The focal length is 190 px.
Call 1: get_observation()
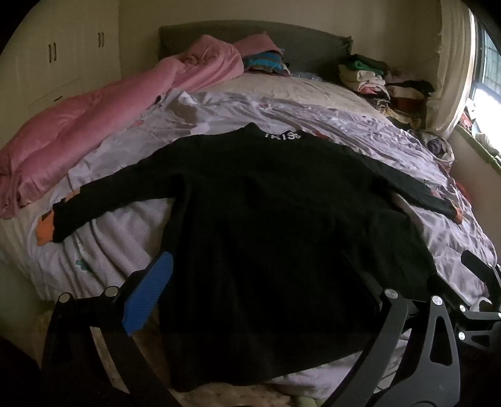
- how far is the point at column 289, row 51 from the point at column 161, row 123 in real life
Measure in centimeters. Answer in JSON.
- {"result_cm": 175.3}
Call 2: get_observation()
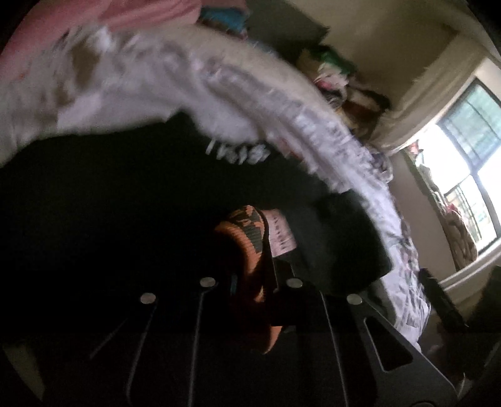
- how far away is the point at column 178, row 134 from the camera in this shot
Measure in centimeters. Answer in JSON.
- {"result_cm": 17.5}
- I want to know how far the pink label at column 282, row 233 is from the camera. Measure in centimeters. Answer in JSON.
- {"result_cm": 18.4}
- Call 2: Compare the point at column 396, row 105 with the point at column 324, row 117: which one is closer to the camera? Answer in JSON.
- {"result": "point at column 324, row 117"}
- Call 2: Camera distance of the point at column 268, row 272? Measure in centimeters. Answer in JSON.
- {"result_cm": 9.4}
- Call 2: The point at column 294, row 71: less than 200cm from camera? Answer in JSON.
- {"result": true}
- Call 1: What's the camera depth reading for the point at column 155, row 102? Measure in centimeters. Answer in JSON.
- {"result_cm": 60.0}
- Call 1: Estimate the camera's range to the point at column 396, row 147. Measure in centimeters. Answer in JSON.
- {"result_cm": 53.2}
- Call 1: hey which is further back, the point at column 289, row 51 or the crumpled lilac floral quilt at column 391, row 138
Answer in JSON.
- {"result": "point at column 289, row 51"}
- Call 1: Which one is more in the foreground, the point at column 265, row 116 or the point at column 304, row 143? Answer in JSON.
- {"result": "point at column 304, row 143"}
